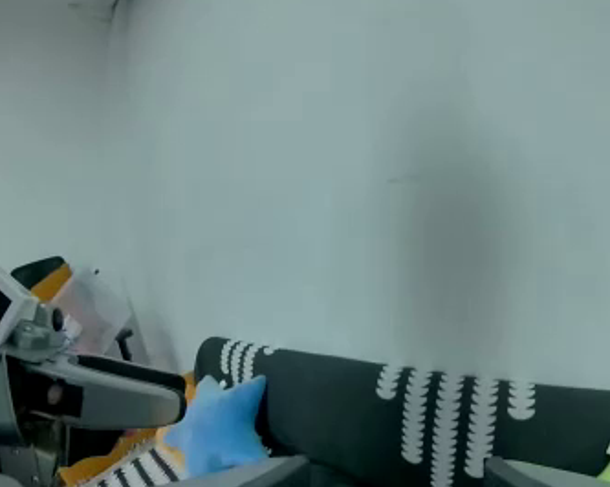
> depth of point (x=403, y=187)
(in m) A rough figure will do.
roughly 0.49m
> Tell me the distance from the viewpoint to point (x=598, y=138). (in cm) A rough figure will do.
roughly 27cm
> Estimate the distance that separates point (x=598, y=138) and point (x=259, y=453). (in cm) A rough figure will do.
roughly 91cm
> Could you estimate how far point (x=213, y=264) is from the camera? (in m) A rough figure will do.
roughly 0.96m
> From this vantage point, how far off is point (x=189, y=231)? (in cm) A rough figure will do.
roughly 105cm
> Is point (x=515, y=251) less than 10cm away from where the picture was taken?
no
